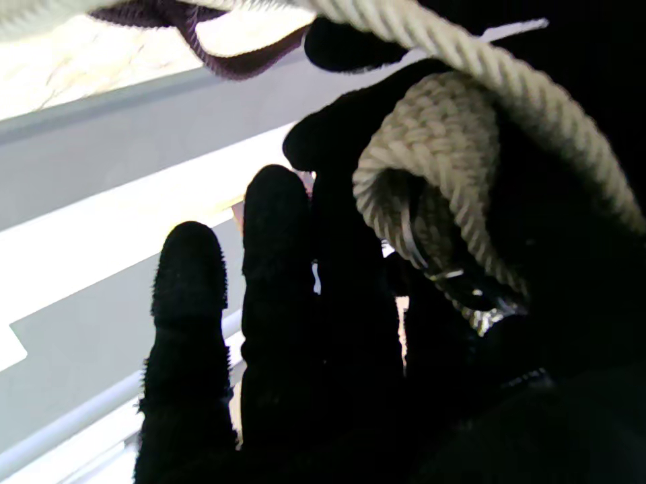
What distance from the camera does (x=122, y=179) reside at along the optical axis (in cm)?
36.0

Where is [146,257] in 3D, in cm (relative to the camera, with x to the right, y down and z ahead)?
(-16.3, 1.4, 35.7)

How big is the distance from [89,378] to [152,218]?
0.486 feet

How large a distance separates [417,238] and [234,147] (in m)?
0.356

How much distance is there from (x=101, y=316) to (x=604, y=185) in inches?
14.75

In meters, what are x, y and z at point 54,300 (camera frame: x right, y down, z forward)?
(-0.226, 0.050, 0.328)

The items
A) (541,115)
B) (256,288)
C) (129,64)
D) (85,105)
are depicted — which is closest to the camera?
(541,115)

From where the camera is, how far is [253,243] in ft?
0.312

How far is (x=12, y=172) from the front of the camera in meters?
0.330

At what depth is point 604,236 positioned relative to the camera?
59 mm

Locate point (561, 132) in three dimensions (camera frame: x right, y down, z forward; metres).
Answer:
(0.048, -0.022, 0.070)

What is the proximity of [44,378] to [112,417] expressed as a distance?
0.205 feet

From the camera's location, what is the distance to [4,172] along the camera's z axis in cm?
32.7

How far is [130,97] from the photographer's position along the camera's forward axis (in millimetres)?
373

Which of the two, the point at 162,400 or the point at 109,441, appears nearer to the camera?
the point at 162,400

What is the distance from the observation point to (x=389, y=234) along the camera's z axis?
88 mm

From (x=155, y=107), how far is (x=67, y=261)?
0.166 metres

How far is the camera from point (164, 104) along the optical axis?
0.384 metres

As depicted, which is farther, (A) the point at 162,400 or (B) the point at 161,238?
(B) the point at 161,238

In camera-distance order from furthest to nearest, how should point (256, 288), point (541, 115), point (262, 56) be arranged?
point (262, 56) → point (256, 288) → point (541, 115)

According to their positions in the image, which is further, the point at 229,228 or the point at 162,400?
the point at 229,228

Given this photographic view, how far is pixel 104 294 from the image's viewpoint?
0.341 m
